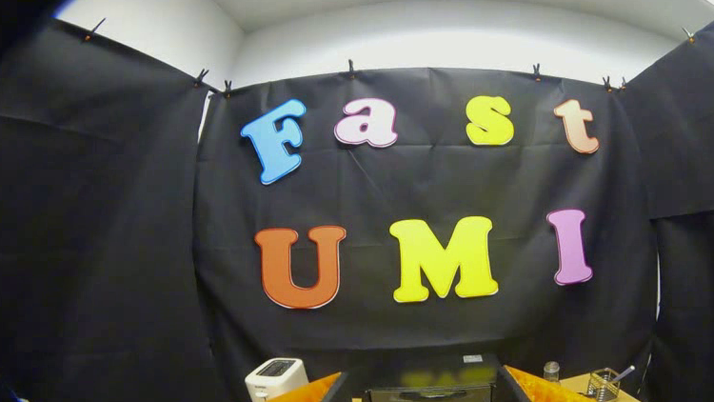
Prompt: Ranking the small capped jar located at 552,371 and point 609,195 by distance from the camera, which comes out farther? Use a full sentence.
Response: Comparing point 609,195 and the small capped jar located at 552,371, the more distant object is point 609,195.

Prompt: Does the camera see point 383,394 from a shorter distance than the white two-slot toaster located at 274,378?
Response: Yes.

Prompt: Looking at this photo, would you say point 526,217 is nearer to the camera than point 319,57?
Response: Yes.

